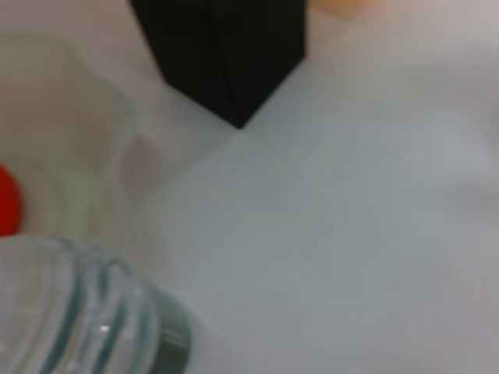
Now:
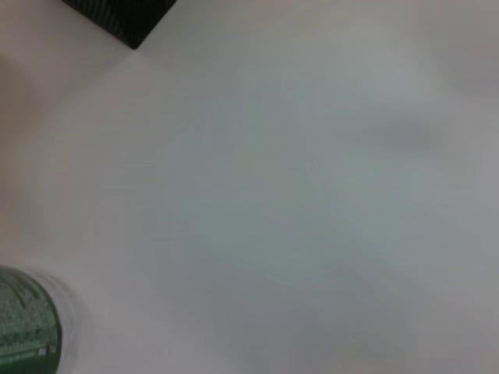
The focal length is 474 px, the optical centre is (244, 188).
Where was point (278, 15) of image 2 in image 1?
[351, 103]
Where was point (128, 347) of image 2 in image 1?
[238, 359]
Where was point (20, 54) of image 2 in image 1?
[155, 135]
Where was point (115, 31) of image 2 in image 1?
[227, 117]
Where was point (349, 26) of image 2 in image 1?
[408, 109]
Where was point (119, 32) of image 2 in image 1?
[232, 118]
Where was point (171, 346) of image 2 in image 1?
[274, 360]
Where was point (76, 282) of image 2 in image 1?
[196, 306]
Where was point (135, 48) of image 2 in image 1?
[240, 128]
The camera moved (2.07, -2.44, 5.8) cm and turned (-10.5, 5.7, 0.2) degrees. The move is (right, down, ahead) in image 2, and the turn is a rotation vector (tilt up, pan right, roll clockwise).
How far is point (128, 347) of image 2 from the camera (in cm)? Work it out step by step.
In image 1: (238, 359)
Lens distortion: small
Corrected for the turn = (238, 359) rotated by (10.5, -5.7, -0.2) degrees = (192, 267)
Parallax in y = 267 − 347 = -80 px
Pixels from centre = 267 − 188 = 79 px
Depth = (focal length × move down − pixels from centre × move ahead) / parallax = (474 × (-2.44) − 79 × 5.8) / (-80) = (-1156.56 − 458.2) / (-80) = -1614.76 / (-80) = 20.2 cm
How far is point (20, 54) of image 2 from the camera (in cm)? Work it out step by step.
In image 1: (155, 135)
Lens distortion: small
Corrected for the turn = (155, 135) rotated by (10.5, -5.7, -0.2) degrees = (100, 42)
Parallax in x = 100 − 20 = 80 px
Pixels from centre = 100 − 244 = -144 px
Depth = (focal length × move right − pixels from centre × move ahead) / parallax = (474 × 2.07 − (-144) × 5.8) / 80 = (981.18 − (-835.2)) / 80 = 1816.38 / 80 = 22.7 cm
